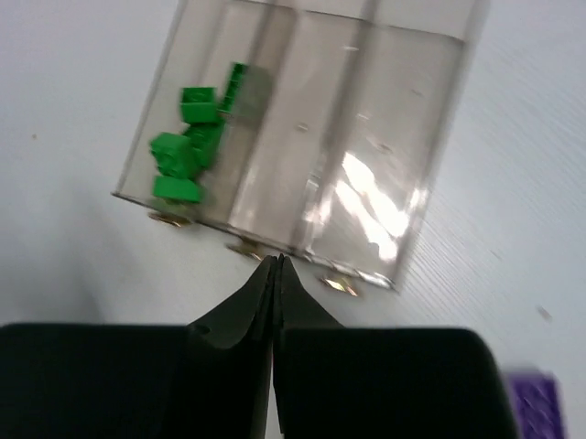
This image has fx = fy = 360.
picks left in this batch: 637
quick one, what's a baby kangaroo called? A joey
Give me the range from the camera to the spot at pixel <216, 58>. 35.7 cm
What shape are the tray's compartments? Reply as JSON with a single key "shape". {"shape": "rectangular"}
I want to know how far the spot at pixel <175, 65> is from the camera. 36.7 cm
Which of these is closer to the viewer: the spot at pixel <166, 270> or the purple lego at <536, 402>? The purple lego at <536, 402>
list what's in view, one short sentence There's a clear compartment tray, some green blocks, a purple block at the edge, a pale tabletop and a black gripper.
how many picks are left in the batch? There are 637 picks left in the batch.
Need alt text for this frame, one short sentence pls A wrist camera looks down past dark gripper fingers at a clear divided tray with green bricks in one compartment.
